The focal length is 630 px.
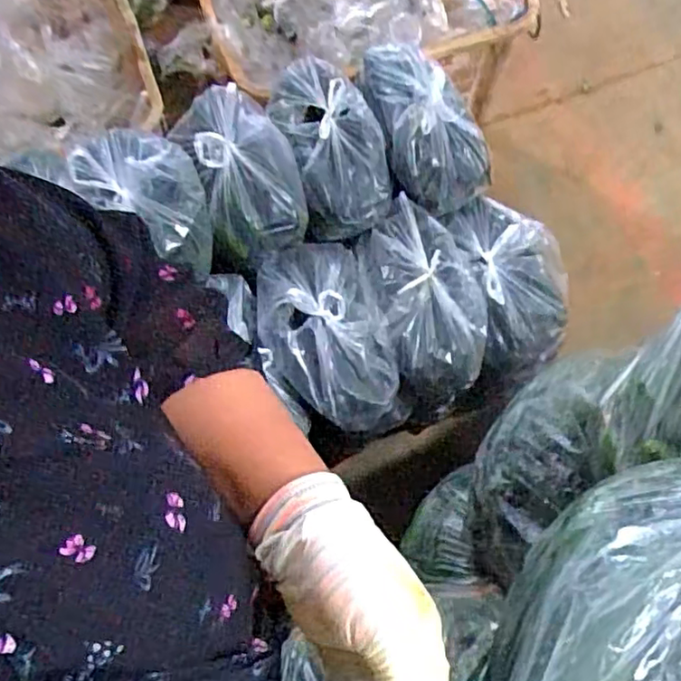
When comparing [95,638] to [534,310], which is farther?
[534,310]

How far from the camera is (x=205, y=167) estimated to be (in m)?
1.019

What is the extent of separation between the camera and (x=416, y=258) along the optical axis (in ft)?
3.469

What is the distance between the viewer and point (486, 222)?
45.52 inches

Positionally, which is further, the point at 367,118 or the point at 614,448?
the point at 367,118

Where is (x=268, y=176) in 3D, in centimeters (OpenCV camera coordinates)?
(-12.0, -27.1, 104.3)

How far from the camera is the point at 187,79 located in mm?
1323

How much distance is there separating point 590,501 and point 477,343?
0.576m

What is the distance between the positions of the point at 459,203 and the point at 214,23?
61.8 cm

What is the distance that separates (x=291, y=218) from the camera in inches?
41.65

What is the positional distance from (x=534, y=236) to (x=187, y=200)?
0.608 meters

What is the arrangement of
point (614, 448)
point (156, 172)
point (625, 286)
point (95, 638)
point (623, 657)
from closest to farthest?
point (95, 638), point (623, 657), point (614, 448), point (156, 172), point (625, 286)

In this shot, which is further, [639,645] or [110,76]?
[110,76]

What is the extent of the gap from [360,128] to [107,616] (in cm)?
98.9

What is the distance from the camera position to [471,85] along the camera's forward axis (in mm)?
1446

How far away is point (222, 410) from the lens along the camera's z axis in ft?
1.127

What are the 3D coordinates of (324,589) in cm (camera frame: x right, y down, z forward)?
(-0.7, 11.5, 28.7)

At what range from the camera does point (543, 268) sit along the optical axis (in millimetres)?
1127

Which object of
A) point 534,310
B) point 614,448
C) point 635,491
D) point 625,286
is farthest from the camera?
point 625,286

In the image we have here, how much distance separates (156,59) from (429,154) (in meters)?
0.635

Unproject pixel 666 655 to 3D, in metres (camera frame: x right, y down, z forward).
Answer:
(0.161, 0.155, 0.304)

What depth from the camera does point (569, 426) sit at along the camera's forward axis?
2.306 ft

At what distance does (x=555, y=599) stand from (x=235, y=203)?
0.807 metres
